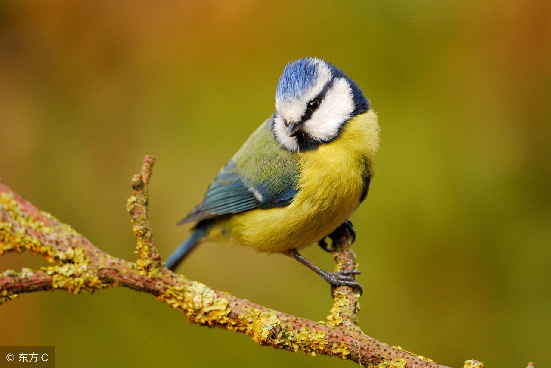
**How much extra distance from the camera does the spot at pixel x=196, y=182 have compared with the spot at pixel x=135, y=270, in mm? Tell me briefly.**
Just about 120 millimeters.

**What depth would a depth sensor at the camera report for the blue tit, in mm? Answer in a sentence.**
Its depth is about 250 millimeters.

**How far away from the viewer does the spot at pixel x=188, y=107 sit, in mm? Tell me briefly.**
Depth: 333 millimeters.

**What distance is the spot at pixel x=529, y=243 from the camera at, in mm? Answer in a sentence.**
The spot at pixel x=529, y=243 sits about 295 millimeters away.

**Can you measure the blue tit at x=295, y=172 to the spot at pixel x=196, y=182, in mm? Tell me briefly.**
About 88 millimeters.

